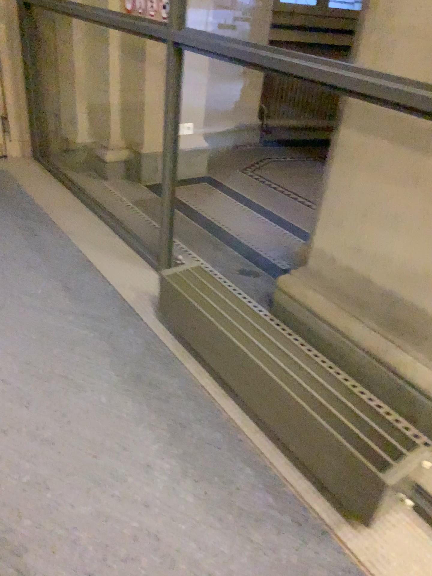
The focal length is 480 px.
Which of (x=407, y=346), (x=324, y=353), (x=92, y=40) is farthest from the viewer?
(x=92, y=40)

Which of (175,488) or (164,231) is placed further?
(164,231)

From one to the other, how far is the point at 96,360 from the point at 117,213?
1447 mm

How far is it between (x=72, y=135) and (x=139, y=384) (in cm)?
261

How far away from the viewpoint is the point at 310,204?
11.9 ft

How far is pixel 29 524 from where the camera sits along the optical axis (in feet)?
4.40

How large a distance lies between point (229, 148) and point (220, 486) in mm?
3498

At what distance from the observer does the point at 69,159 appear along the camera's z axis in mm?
3826

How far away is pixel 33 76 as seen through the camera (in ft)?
12.1

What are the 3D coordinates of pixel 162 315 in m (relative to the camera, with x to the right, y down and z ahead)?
(-0.24, 0.15, 2.18)

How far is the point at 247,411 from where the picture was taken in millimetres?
1780

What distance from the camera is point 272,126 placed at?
186 inches

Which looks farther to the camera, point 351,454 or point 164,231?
point 164,231

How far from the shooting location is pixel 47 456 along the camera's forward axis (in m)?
1.53

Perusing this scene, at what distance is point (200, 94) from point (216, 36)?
75.9 inches

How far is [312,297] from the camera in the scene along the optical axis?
217cm

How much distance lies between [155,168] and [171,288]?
1845mm

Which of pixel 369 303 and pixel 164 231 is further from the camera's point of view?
pixel 164 231

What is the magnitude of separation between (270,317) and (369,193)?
0.77 metres

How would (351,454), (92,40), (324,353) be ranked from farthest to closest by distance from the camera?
1. (92,40)
2. (324,353)
3. (351,454)

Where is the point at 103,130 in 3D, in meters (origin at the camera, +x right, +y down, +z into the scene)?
(-0.85, -1.15, 3.62)

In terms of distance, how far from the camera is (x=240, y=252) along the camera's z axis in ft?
9.39

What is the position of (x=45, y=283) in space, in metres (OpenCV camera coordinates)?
(-0.85, 0.01, 2.38)
